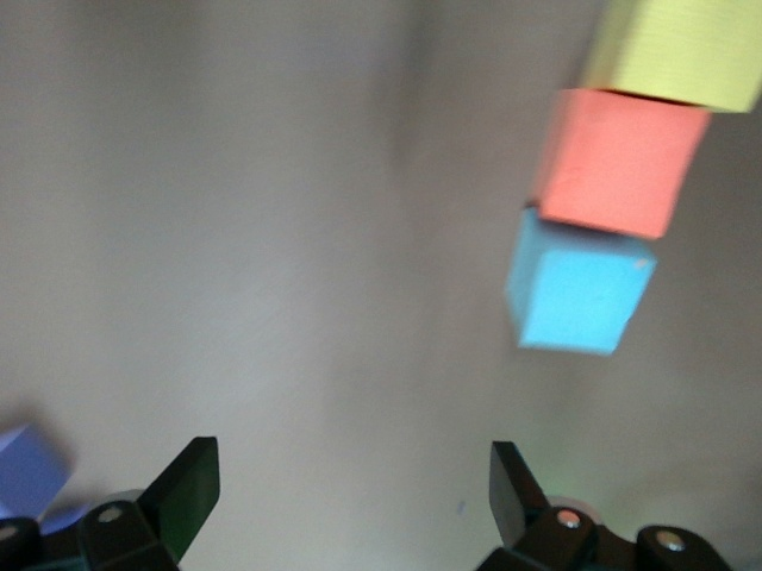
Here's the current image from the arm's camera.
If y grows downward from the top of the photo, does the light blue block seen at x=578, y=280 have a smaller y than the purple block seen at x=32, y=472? yes
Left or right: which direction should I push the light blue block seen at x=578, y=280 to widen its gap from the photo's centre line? right
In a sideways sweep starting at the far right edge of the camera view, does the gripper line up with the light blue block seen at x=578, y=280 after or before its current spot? before
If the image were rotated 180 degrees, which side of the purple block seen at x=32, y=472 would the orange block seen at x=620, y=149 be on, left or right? left
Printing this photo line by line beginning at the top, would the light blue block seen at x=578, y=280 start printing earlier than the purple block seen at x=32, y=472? yes
